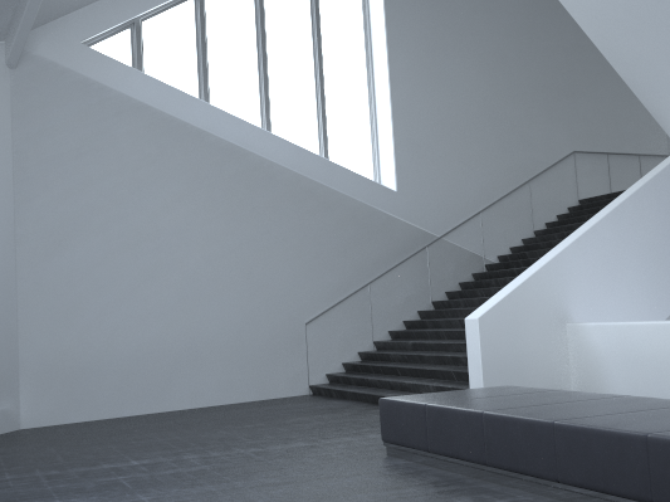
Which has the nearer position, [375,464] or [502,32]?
[375,464]

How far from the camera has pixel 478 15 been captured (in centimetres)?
2352

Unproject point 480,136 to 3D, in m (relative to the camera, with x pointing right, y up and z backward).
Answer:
(3.07, 2.41, -23.27)

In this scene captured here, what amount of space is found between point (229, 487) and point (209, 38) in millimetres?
12091

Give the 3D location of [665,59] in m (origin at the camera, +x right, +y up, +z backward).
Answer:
(4.67, 2.70, -15.46)

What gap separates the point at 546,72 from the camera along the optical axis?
24579mm

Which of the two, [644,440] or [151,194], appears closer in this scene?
[644,440]

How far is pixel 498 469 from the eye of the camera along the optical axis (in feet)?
29.6

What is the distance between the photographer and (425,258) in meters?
22.1

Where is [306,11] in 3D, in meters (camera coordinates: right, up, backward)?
(-0.57, 4.69, -21.68)

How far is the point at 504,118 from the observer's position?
23.7m

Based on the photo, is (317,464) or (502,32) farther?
(502,32)

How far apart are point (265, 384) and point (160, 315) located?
2367 mm

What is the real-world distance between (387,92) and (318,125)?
5.23 feet

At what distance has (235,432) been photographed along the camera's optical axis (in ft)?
48.0

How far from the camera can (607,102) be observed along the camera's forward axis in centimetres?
2570

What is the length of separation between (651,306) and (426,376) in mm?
3570

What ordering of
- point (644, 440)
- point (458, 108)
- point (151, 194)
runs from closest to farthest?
point (644, 440), point (151, 194), point (458, 108)

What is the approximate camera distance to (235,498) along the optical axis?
931 cm

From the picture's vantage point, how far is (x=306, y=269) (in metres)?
20.5

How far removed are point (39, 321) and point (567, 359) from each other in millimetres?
8112

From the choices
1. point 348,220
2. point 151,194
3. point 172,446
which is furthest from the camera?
point 348,220

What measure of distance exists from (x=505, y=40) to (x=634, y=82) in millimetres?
7314
